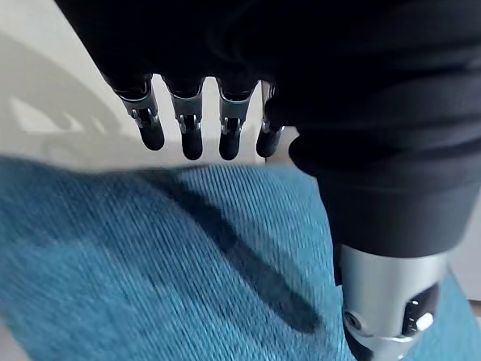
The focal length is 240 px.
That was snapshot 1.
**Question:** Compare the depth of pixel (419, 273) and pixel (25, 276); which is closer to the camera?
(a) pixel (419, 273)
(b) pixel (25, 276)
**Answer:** a

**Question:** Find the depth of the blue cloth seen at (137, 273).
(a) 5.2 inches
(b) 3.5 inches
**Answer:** b

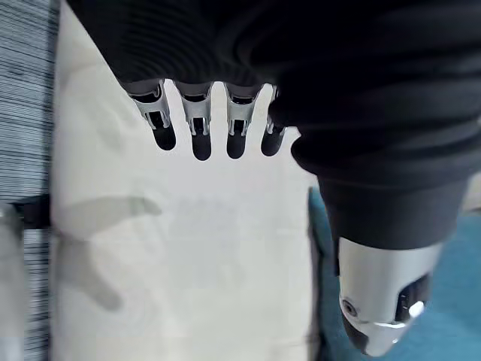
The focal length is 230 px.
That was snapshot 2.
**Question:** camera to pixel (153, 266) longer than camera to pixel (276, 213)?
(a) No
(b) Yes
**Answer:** a

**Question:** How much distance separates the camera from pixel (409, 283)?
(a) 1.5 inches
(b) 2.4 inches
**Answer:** b

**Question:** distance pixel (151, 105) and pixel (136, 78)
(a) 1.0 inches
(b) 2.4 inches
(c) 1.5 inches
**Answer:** c

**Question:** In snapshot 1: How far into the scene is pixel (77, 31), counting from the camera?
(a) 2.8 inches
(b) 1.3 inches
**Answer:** a

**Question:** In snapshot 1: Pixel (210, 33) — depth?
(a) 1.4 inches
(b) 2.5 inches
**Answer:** b

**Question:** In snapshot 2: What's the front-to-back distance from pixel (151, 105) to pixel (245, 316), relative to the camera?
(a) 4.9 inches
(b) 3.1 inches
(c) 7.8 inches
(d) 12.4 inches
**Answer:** c

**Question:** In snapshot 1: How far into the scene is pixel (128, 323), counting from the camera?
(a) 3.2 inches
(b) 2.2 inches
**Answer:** a

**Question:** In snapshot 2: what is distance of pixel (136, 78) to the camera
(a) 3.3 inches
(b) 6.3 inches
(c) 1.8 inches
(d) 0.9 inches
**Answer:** a

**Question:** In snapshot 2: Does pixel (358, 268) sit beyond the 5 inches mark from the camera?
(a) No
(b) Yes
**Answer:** a

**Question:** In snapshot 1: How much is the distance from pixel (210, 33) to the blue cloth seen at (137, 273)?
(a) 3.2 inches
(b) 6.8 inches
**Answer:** a

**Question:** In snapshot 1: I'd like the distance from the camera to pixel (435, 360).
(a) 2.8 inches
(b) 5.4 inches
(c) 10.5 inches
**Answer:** b

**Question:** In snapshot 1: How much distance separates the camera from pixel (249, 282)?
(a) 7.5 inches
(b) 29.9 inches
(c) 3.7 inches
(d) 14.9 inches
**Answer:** c

